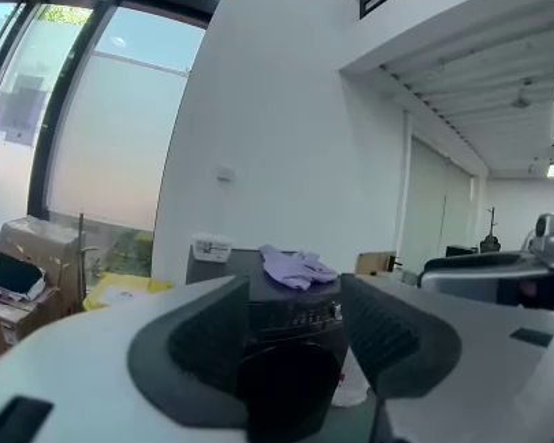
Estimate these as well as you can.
depth at the surface at (435,252):
300 cm.
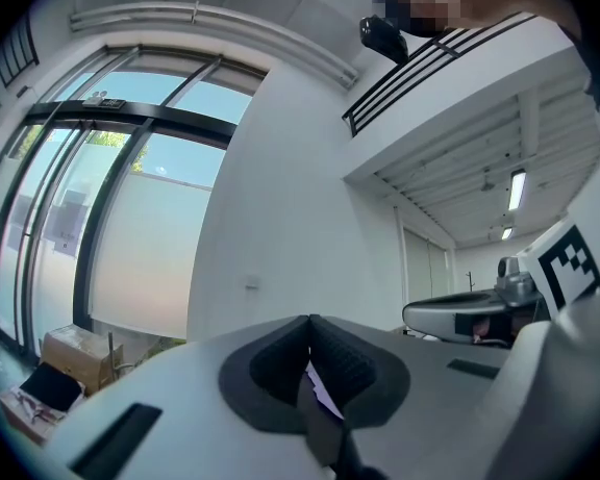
depth at the surface at (444,280):
324 cm.
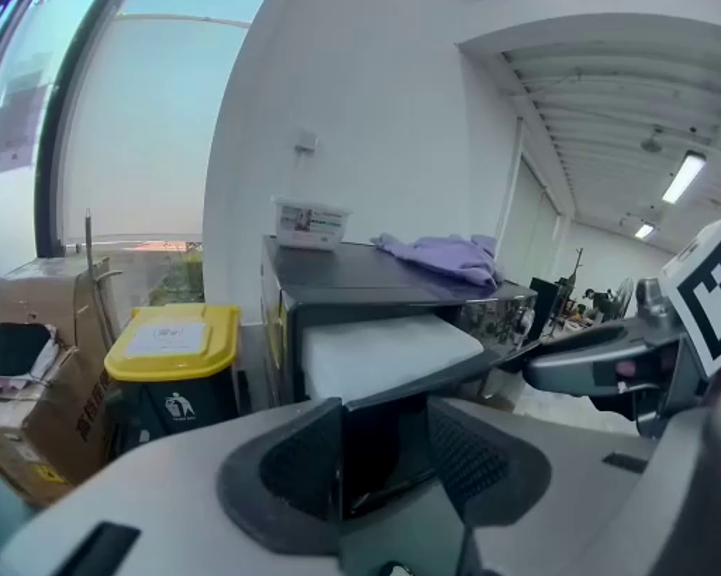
depth at the surface at (525,220):
249 cm.
